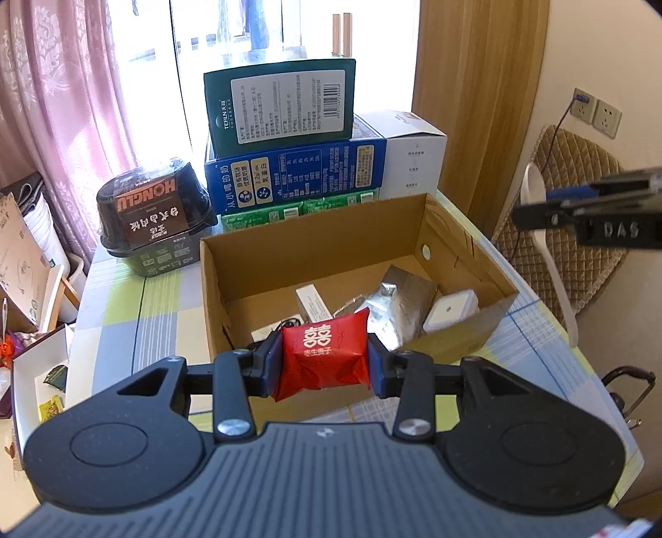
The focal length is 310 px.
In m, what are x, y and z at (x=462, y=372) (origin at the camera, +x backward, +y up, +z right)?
(-0.088, -0.035, 0.044)

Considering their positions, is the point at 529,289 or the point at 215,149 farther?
the point at 529,289

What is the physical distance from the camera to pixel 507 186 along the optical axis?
3.105 feet

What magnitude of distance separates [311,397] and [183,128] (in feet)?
4.905

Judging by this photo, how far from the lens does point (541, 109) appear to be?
0.708 metres

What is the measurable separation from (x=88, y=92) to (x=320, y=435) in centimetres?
150.3

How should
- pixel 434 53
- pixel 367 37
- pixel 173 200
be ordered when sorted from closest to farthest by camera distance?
pixel 173 200
pixel 434 53
pixel 367 37

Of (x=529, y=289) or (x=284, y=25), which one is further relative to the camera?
(x=284, y=25)

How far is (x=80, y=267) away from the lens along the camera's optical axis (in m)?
1.223

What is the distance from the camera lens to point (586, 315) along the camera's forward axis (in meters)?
0.714

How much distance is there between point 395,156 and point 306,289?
0.879ft

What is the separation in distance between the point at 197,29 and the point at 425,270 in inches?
59.71

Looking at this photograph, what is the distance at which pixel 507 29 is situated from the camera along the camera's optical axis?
52.6 cm

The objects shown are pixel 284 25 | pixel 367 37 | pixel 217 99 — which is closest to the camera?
pixel 217 99

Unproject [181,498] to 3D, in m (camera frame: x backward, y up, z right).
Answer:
(-0.036, -0.040, -0.025)

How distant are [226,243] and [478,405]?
364 mm

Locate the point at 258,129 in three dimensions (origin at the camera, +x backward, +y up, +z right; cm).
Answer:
(-38.2, 18.1, -9.0)

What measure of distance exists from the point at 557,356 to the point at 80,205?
1.830 m

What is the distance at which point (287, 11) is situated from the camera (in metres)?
1.192

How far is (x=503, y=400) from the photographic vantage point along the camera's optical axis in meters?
0.063

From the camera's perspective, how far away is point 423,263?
0.506 meters

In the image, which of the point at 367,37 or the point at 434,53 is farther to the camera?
the point at 367,37

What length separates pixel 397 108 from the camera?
2.225 feet
